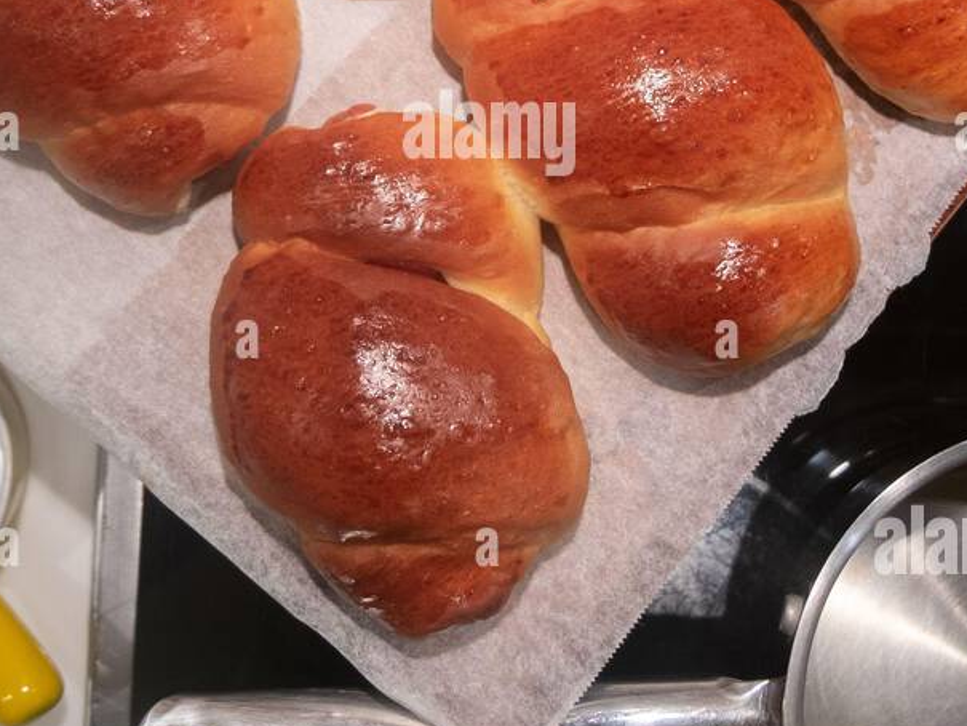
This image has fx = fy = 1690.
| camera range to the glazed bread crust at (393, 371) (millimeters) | 400 |
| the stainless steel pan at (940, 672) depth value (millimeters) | 446 |
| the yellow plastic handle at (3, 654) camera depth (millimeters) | 466 |
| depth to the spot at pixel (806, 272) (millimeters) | 417 |
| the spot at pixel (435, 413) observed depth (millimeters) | 399 |
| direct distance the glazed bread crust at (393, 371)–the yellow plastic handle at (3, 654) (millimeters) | 155 |
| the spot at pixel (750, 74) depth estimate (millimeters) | 411 |
